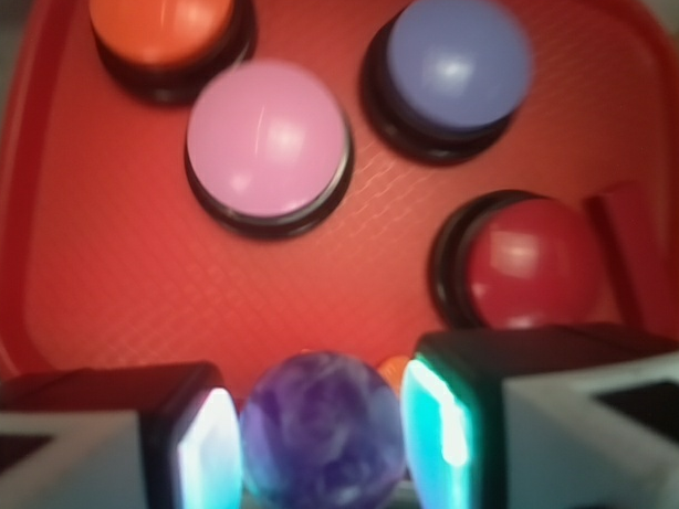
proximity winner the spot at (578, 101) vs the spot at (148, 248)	the spot at (148, 248)
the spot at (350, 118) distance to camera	20 cm
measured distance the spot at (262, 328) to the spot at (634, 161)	25 cm
